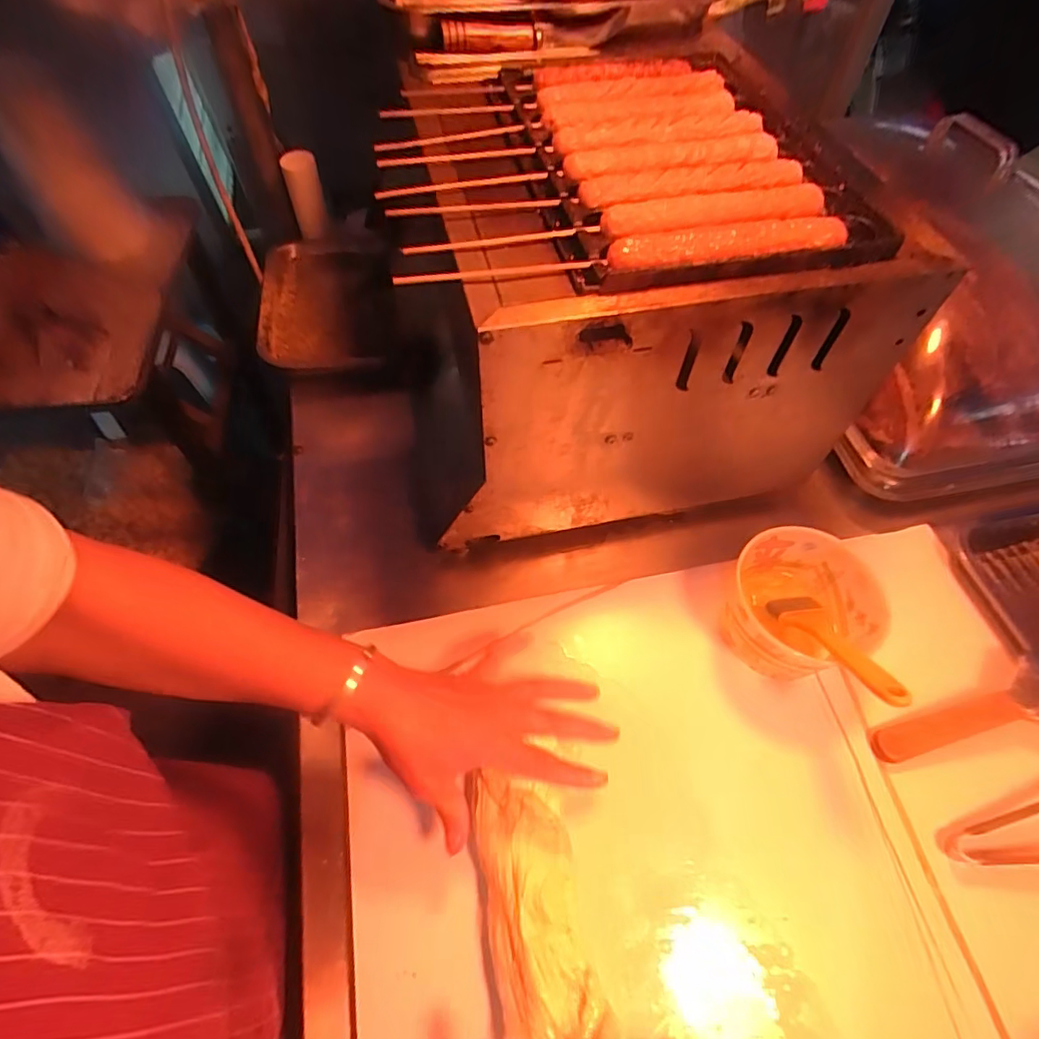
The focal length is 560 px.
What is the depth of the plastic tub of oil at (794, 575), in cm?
48.0
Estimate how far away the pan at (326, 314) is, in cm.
70.1
